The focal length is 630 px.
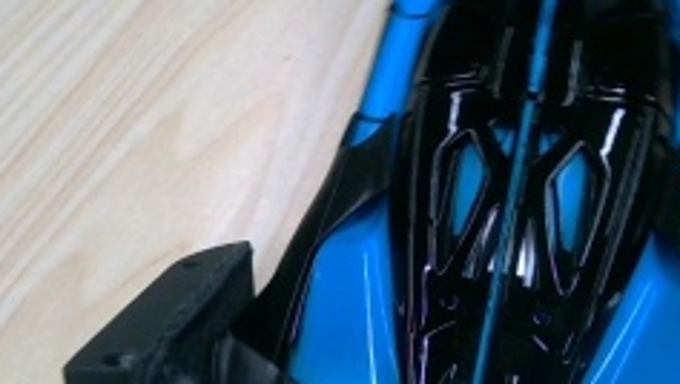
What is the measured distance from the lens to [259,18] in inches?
6.66

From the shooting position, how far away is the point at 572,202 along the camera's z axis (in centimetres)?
7.6

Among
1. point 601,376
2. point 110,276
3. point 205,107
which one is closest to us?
point 601,376

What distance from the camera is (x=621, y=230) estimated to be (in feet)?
0.240

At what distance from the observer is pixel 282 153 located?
143mm

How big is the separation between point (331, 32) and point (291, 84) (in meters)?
0.018

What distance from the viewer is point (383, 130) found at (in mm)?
89

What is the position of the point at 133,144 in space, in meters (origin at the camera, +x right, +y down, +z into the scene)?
(-0.047, -0.011, 0.155)

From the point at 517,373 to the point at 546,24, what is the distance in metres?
0.049

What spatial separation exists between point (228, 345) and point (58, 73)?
0.122 meters

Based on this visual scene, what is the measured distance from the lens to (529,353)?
0.069 m

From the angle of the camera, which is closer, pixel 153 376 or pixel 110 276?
pixel 153 376

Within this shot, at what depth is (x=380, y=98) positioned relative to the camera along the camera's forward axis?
93 millimetres

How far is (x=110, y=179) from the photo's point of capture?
0.494 feet

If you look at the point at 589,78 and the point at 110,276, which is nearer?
the point at 589,78

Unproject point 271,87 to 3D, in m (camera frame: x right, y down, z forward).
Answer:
(-0.016, -0.025, 0.155)

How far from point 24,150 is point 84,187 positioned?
0.074ft

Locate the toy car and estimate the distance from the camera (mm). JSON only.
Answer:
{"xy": [532, 222], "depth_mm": 76}
